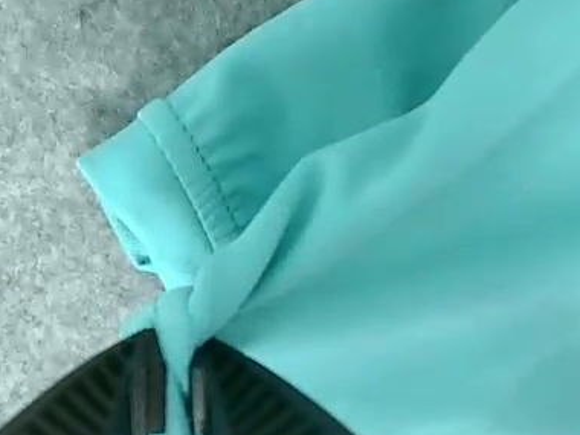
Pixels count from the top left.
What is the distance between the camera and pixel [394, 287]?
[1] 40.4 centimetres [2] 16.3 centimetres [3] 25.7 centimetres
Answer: [2]
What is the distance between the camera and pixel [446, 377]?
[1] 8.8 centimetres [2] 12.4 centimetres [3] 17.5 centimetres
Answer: [3]
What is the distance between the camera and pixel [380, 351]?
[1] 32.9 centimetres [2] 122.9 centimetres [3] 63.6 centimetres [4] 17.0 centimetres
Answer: [4]
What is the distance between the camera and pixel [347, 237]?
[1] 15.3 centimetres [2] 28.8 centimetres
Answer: [1]
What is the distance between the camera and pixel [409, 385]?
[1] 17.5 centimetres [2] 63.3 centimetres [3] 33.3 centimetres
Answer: [1]
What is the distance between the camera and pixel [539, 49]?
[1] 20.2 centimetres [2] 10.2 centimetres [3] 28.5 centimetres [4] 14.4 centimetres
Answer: [4]
